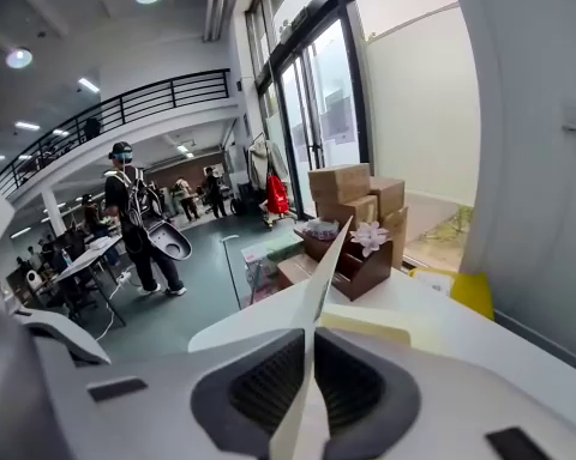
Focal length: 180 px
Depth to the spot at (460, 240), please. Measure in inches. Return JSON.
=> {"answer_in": 36.2}
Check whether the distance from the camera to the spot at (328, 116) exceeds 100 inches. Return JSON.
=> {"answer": false}
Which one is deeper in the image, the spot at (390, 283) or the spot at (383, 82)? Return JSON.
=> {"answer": "spot at (383, 82)"}
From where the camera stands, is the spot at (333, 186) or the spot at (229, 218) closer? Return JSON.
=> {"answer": "spot at (333, 186)"}
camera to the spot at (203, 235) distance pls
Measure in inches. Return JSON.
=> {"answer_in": 140.9}
